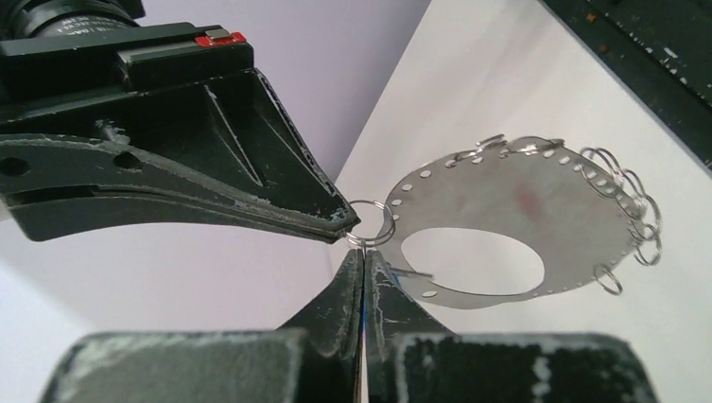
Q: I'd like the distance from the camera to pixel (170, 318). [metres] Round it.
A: 0.78 metres
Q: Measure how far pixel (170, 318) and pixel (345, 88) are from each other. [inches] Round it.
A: 23 inches
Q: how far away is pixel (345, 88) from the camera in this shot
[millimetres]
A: 896 millimetres
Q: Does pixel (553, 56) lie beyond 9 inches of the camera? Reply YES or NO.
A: YES
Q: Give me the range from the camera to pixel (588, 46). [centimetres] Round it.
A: 43 centimetres
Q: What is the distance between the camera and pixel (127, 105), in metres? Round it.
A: 0.15 metres
